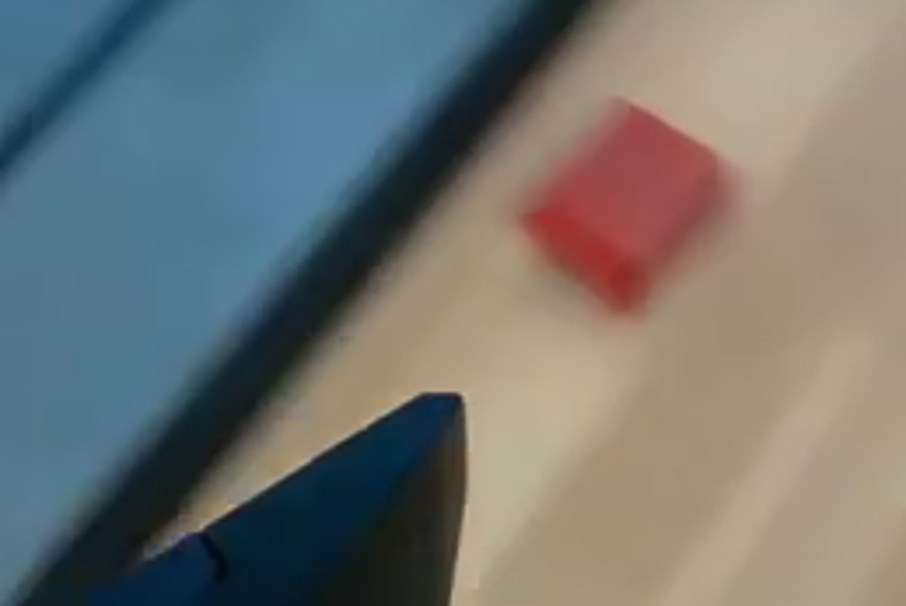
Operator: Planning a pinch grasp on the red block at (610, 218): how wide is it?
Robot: Somewhere near 57 mm.
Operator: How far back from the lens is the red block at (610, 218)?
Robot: It's roughly 359 mm from the lens.
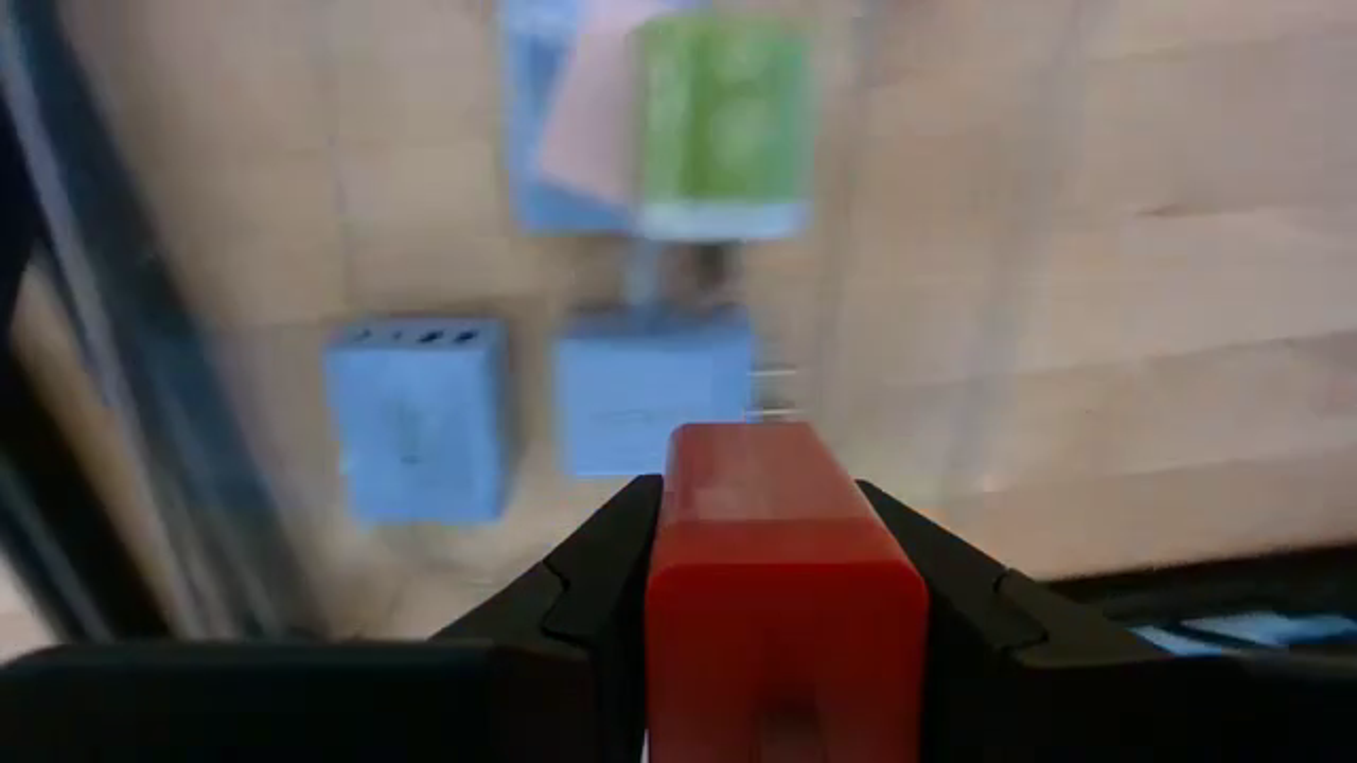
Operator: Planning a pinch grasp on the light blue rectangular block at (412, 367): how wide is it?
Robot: Somewhere near 47 mm.
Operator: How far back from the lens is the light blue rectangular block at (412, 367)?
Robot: It's roughly 188 mm from the lens.
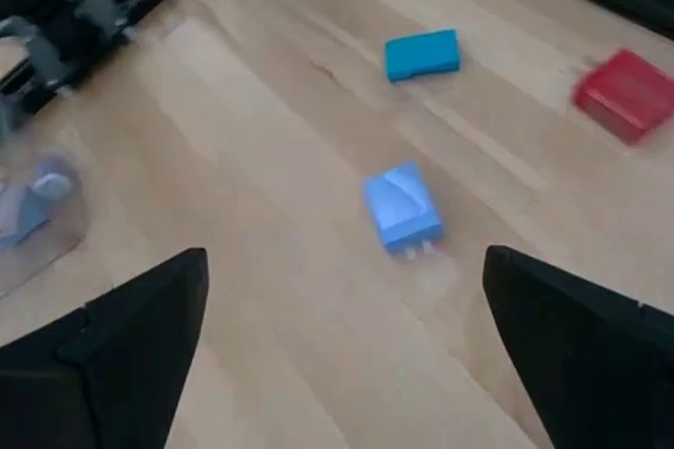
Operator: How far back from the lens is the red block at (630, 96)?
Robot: It's roughly 323 mm from the lens.
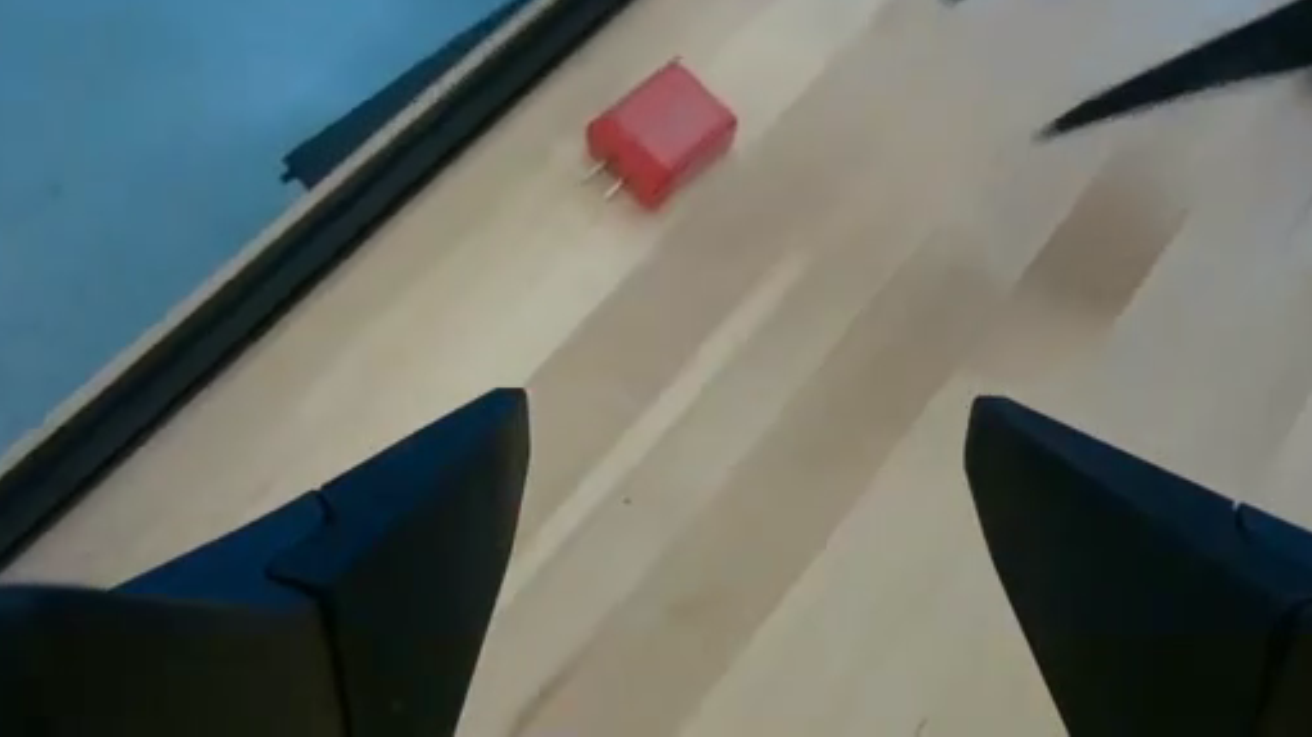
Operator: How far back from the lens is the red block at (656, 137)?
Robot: It's roughly 379 mm from the lens.
